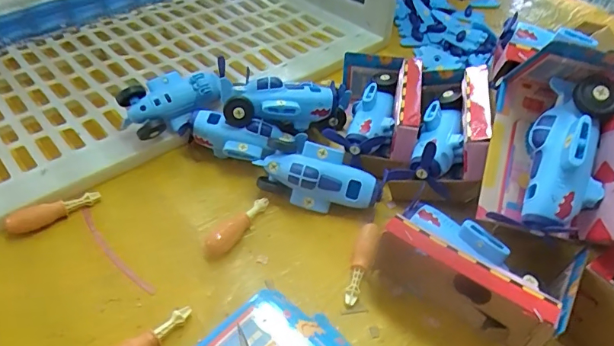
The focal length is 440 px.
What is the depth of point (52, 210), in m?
0.488
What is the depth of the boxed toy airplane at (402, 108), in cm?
59.0
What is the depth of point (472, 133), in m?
0.490
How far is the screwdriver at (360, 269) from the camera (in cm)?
46.2
